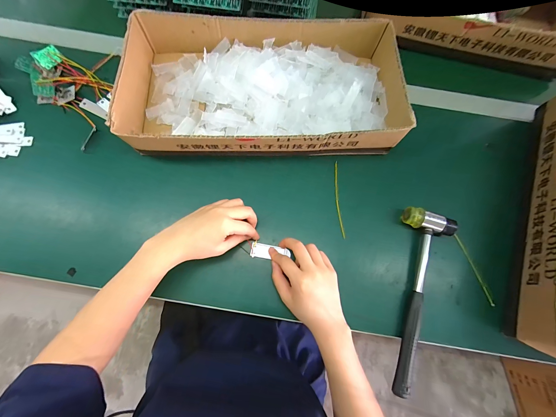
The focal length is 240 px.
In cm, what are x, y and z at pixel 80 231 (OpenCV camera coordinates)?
(-29.4, 3.4, 36.1)

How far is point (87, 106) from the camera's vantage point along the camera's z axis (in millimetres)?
405

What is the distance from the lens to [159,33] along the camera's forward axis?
405mm

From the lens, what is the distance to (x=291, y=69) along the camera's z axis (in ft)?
1.34

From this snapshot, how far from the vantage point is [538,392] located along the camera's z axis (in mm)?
901

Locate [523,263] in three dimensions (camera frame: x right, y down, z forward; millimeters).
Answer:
(352, 79, 351)

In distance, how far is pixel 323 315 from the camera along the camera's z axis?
30.7 centimetres

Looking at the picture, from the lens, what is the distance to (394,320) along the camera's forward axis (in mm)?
349

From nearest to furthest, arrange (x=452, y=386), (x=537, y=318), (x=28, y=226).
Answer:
(x=537, y=318), (x=28, y=226), (x=452, y=386)

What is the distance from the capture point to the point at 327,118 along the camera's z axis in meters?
0.40

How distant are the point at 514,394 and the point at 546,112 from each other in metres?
1.18

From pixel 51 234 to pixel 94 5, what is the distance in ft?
2.80

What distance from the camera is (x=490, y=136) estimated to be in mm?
434

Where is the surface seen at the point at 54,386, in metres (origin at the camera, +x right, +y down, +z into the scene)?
(-0.230, 0.183, 0.251)

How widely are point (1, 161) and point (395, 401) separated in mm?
1349

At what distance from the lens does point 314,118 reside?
0.40m

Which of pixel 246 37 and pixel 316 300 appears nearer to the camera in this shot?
pixel 316 300

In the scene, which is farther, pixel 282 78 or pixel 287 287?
pixel 282 78

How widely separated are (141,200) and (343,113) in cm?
35.5

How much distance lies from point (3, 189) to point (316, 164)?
488 millimetres

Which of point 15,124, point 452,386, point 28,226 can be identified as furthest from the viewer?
point 452,386

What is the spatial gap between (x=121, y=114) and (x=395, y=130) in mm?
384

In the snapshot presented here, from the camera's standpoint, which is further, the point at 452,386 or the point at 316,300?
the point at 452,386
